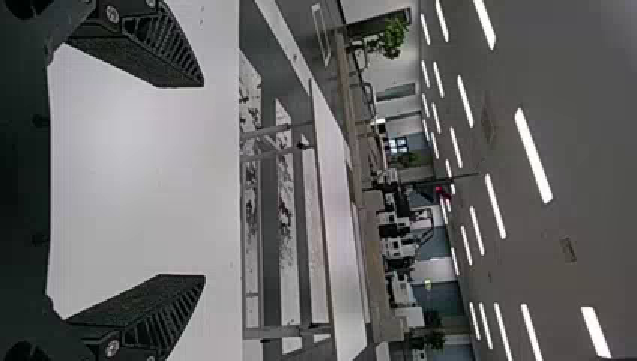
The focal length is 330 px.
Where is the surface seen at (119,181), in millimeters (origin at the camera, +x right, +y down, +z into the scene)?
(-239, 3, 379)

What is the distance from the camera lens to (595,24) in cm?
253.6

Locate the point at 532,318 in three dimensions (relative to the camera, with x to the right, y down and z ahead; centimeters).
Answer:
(342.9, 228.1, 530.5)

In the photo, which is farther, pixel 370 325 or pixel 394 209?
pixel 394 209

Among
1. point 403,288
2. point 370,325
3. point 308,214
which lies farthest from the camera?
point 403,288

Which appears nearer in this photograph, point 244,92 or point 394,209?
point 244,92

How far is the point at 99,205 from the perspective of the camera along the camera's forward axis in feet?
1.148

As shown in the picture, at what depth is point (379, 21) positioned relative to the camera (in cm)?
963.1

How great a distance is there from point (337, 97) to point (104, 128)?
7.084 metres

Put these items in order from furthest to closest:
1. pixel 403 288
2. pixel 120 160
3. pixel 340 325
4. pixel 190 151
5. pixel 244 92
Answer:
1. pixel 403 288
2. pixel 244 92
3. pixel 340 325
4. pixel 190 151
5. pixel 120 160

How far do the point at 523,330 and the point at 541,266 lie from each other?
2.067m

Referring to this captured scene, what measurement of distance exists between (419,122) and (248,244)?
35.270 ft

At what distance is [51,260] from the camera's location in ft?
0.966

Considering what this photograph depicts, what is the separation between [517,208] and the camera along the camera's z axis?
5108 mm

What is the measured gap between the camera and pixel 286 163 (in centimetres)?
316.6

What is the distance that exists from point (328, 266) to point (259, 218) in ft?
3.968

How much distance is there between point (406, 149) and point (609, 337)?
9.086 metres

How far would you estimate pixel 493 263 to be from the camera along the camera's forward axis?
7.342 meters

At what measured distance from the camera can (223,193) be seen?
23.13 inches

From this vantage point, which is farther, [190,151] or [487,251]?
[487,251]

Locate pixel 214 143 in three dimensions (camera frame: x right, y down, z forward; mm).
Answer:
(-198, -64, 589)

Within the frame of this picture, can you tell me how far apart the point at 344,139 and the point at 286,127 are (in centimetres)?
556.6

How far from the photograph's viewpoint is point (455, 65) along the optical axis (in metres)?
7.528
